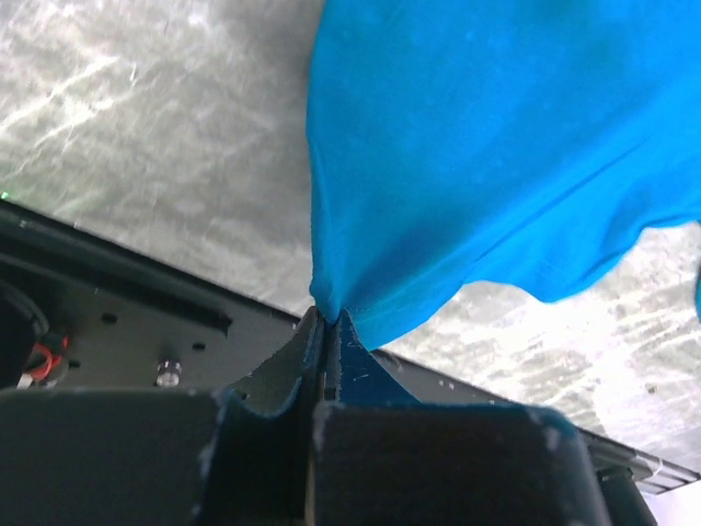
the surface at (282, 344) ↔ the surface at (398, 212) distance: 10.0 cm
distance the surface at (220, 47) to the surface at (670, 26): 13.5 cm
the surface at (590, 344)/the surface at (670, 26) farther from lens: the surface at (590, 344)
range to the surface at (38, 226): 14.9 cm
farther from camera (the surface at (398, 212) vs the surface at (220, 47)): the surface at (398, 212)
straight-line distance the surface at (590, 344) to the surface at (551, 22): 22.0 cm
